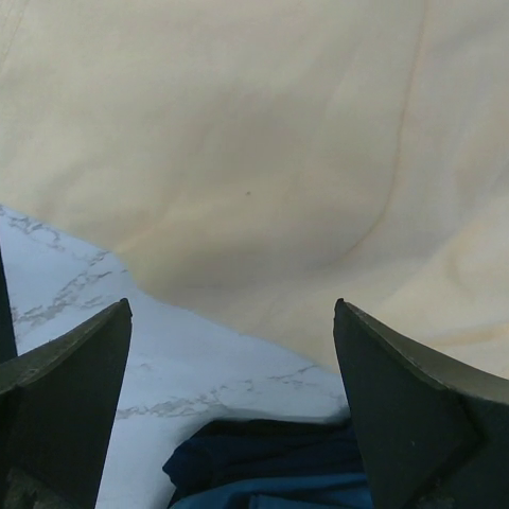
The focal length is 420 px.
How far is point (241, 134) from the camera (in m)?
0.171
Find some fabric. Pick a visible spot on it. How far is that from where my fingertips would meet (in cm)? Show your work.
Where the fingertips would meet: pixel (231, 313), depth: about 14.9 cm
Fabric: pixel (230, 451), depth: about 25.7 cm
Forward = object depth - fingertip depth = 25.7 - 14.9 = 10.8 cm
Right of the fingertips: about -0.2 cm
Down from the fingertips: about 10.1 cm
Distance = sqrt(forward^2 + right^2 + down^2) = sqrt(10.8^2 + (-0.2)^2 + 10.1^2) = 14.8 cm
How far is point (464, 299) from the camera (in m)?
0.236
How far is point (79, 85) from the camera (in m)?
0.155
